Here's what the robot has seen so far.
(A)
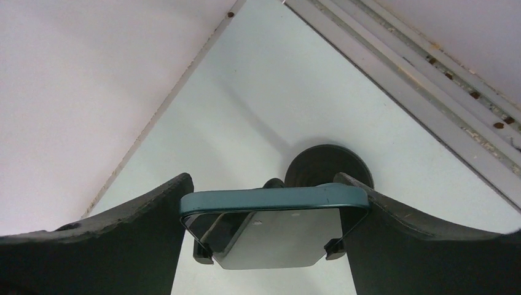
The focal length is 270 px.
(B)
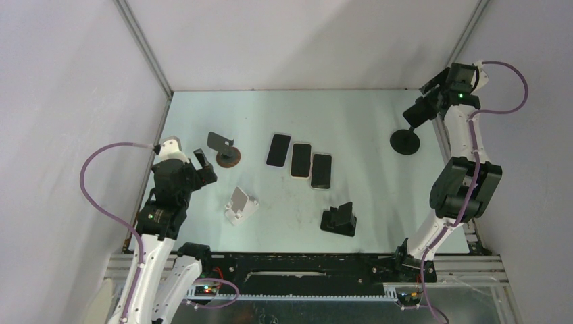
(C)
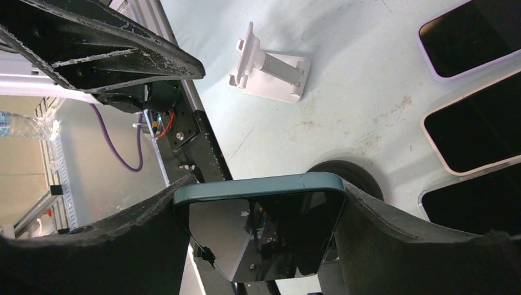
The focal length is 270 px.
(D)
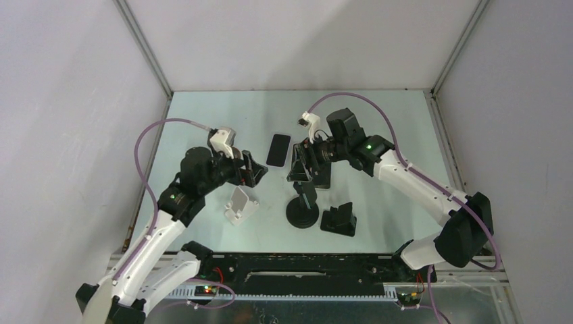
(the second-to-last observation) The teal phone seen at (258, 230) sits 3 cm from the gripper's fingertips.
